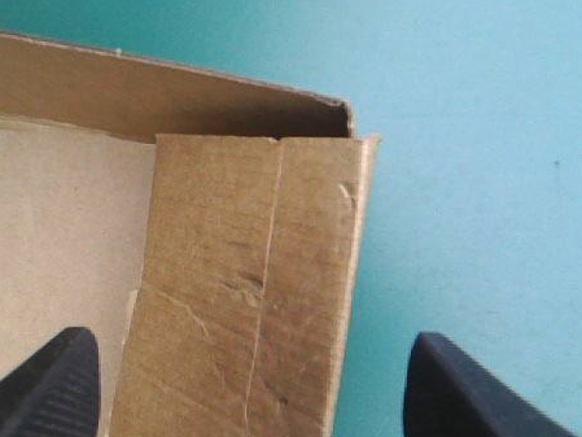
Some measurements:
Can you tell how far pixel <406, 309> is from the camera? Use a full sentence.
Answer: From the viewpoint of this photo, pixel <406, 309> is 273 millimetres away.
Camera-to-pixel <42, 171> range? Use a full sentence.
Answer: Pixel <42, 171> lies at roughly 265 millimetres from the camera.
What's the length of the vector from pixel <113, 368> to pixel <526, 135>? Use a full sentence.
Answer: The direct distance between pixel <113, 368> and pixel <526, 135> works out to 194 millimetres.
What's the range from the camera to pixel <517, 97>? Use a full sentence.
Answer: The camera sees pixel <517, 97> at a depth of 271 millimetres.
